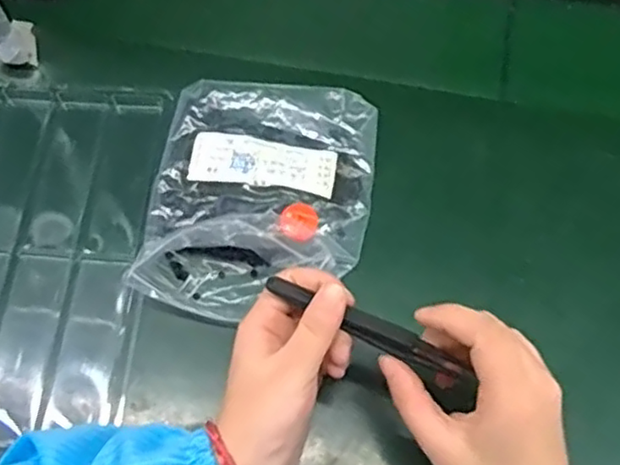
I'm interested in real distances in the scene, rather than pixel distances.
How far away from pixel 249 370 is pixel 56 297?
6.21 inches

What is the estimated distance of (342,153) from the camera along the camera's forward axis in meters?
0.455

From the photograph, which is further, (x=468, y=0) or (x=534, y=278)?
(x=468, y=0)

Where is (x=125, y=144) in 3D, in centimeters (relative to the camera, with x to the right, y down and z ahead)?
(-13.3, -6.3, 46.1)

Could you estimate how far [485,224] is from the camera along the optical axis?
44.5 cm

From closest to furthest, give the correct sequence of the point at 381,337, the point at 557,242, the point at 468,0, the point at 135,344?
the point at 381,337, the point at 135,344, the point at 557,242, the point at 468,0

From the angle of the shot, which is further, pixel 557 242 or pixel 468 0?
pixel 468 0

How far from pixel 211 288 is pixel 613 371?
0.817 ft

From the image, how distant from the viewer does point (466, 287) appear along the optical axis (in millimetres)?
426

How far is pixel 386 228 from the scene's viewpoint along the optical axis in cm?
43.6

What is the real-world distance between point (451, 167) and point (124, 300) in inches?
9.35

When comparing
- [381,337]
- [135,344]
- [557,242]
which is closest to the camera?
[381,337]

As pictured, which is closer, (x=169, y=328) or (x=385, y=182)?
(x=169, y=328)

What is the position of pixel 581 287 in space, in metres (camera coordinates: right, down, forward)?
(0.170, 0.035, 0.429)

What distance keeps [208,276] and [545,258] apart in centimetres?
21.7

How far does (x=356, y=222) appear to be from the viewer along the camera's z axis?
434 millimetres

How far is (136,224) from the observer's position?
431 mm

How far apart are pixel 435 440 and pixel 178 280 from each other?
0.617 ft

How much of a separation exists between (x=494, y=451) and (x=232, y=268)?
19.5cm

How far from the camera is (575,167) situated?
0.459m

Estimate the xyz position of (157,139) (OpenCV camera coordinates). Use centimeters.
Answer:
(-10.9, -6.6, 46.1)

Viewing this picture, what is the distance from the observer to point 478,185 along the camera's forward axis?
45.7 centimetres

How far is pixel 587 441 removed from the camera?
393 mm
